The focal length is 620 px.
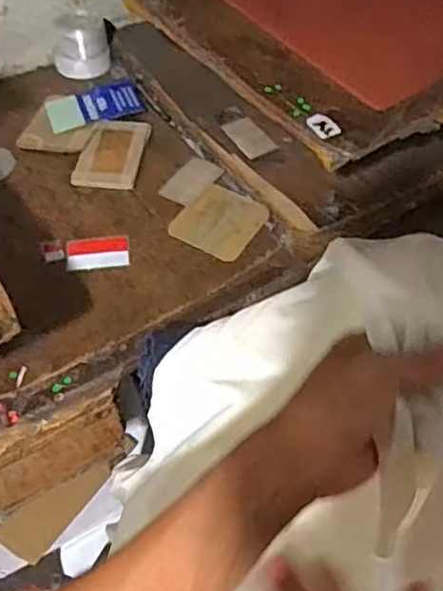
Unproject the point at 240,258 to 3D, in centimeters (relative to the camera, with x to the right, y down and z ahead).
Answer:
(2.8, -4.7, 85.8)

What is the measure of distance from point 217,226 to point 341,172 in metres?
0.20

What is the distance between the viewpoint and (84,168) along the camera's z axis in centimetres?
96.0

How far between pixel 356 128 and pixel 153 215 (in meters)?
0.32

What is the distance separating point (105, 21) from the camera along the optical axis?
115.5cm

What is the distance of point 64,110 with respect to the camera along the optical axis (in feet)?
3.44

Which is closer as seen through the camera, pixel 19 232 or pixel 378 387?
pixel 378 387

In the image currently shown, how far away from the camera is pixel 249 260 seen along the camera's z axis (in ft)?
2.82

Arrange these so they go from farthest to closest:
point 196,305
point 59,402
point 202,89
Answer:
point 202,89
point 196,305
point 59,402

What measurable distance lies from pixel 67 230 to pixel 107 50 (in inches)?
16.41

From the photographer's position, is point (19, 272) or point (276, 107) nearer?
point (276, 107)

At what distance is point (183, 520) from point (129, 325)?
503mm

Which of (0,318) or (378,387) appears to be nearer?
(378,387)

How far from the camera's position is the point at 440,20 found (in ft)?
2.90

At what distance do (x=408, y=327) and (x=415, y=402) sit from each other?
0.05 m

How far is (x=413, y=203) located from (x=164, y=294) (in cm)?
41.4

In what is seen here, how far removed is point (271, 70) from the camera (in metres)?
0.79

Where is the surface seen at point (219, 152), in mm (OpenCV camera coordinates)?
(-2, -214, 986)

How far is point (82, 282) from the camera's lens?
0.83 metres

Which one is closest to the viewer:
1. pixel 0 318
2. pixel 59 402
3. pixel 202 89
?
pixel 0 318

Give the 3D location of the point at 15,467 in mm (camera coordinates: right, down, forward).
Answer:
(-241, 204, 727)

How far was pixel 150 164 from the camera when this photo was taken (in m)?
0.97

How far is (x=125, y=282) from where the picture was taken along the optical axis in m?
0.83
